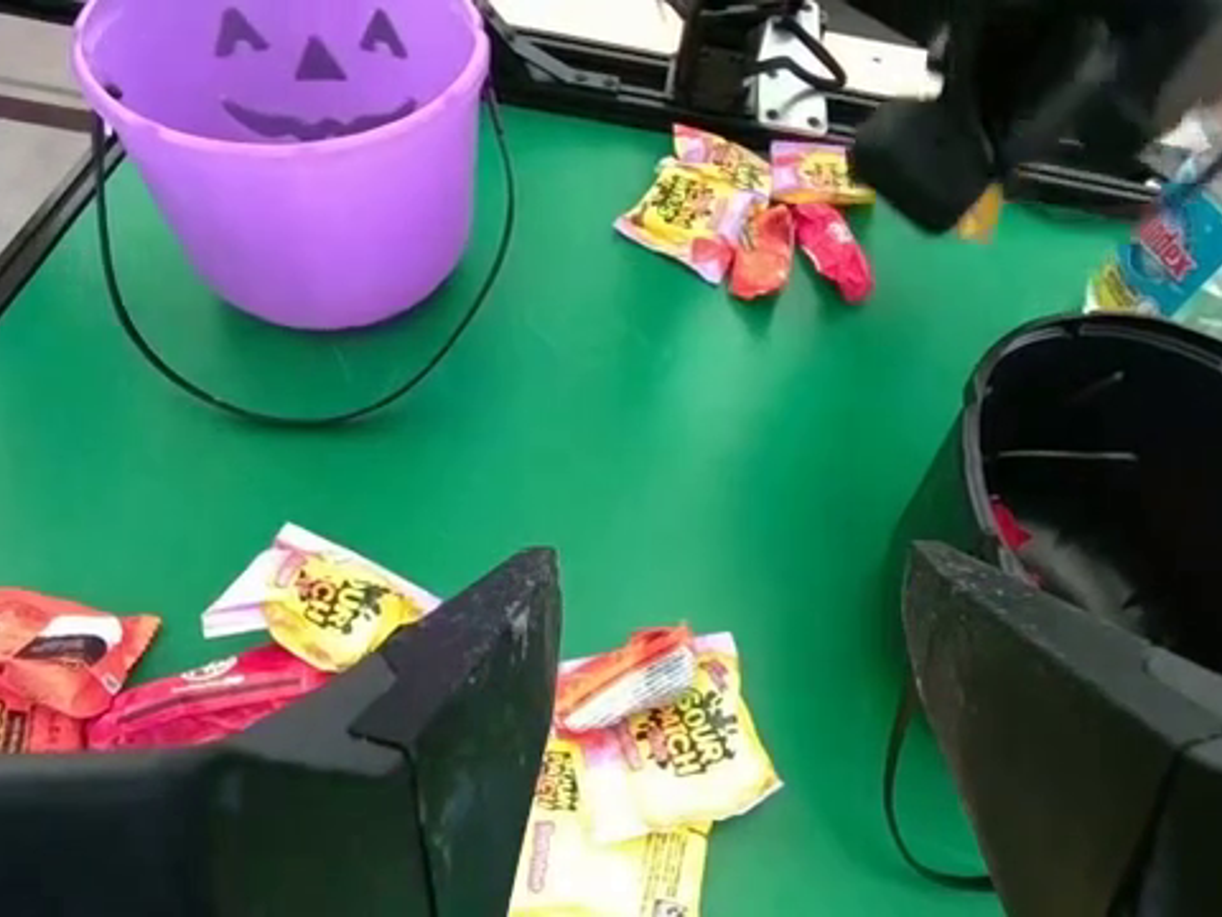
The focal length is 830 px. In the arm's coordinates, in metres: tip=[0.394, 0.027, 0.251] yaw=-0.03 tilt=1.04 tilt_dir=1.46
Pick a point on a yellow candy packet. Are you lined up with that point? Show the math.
Yellow candy packet: pixel (678, 765)
Spot straight below the gripper: below the picture
Error right in the picture ≈ 0.033 m
Error up in the picture ≈ 0.055 m
Picture right, in the arm's axes = (cos(yaw), sin(yaw)) = (cos(-0.03), sin(-0.03)) = (1.000, -0.030)
Picture up, in the arm's axes = (-sin(yaw), cos(yaw)) = (0.030, 1.000)
Move = error right · picture right + error up · picture up = 0.033 · (1.000, -0.030) + 0.055 · (0.030, 1.000) = (0.035, 0.054) m
Target = tip + move = (0.394, 0.027) + (0.035, 0.054) = (0.429, 0.081) m
Distance to move = √(0.035² + 0.054²) = 0.064 m
Lined up (within 0.02 m)? 0.064 ≥ 0.02, so no
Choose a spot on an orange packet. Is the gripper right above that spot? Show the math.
Orange packet: pixel (44, 645)
Spot straight below the gripper: below the picture
Error right in the picture ≈ -0.210 m
Error up in the picture ≈ 0.081 m
Picture right, in the arm's axes = (cos(yaw), sin(yaw)) = (cos(-0.03), sin(-0.03)) = (1.000, -0.030)
Picture up, in the arm's axes = (-sin(yaw), cos(yaw)) = (0.030, 1.000)
Move = error right · picture right + error up · picture up = -0.210 · (1.000, -0.030) + 0.081 · (0.030, 1.000) = (-0.208, 0.087) m
Target = tip + move = (0.394, 0.027) + (-0.208, 0.087) = (0.186, 0.114) m
Distance to move = √((-0.208)² + 0.087²) = 0.225 m
Lined up (within 0.02 m)? 0.225 ≥ 0.02, so no
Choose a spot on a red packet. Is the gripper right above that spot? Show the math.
Red packet: pixel (836, 253)
Spot straight below the gripper: below the picture
Error right in the picture ≈ 0.136 m
Error up in the picture ≈ 0.365 m
Picture right, in the arm's axes = (cos(yaw), sin(yaw)) = (cos(-0.03), sin(-0.03)) = (1.000, -0.030)
Picture up, in the arm's axes = (-sin(yaw), cos(yaw)) = (0.030, 1.000)
Move = error right · picture right + error up · picture up = 0.136 · (1.000, -0.030) + 0.365 · (0.030, 1.000) = (0.147, 0.361) m
Target = tip + move = (0.394, 0.027) + (0.147, 0.361) = (0.541, 0.388) m
Distance to move = √(0.147² + 0.361²) = 0.390 m
Lined up (within 0.02 m)? 0.390 ≥ 0.02, so no
